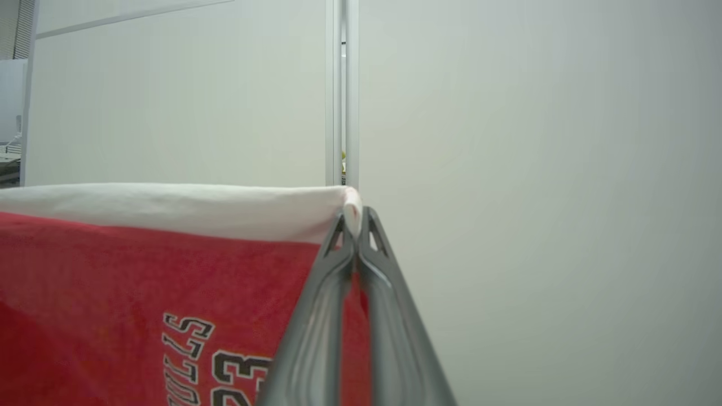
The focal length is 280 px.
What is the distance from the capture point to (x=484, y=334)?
1.909ft

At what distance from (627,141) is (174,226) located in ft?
2.508

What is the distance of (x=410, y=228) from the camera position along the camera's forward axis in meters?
0.627

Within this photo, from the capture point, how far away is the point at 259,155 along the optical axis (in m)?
0.698

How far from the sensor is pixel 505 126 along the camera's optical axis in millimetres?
596

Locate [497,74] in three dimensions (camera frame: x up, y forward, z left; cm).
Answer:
(27.8, 60.5, -30.5)

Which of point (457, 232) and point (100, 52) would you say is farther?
point (100, 52)

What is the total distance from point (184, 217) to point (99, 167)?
968 millimetres

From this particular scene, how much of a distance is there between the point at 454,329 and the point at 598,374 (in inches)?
11.49

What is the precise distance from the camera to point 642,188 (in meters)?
0.529

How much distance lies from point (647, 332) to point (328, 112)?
2.687 ft

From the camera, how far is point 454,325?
0.596m

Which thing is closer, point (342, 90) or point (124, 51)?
point (342, 90)

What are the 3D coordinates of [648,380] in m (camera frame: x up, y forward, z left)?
(-0.360, 0.506, -0.576)

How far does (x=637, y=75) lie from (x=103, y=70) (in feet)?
4.490

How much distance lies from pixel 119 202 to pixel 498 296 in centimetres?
64.8

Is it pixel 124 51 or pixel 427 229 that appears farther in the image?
pixel 124 51

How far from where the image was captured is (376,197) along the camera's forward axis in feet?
2.125

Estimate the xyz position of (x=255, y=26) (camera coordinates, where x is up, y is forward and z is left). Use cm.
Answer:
(45.9, 72.0, 27.4)

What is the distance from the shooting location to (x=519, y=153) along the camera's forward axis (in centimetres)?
58.7

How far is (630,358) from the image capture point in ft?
1.694
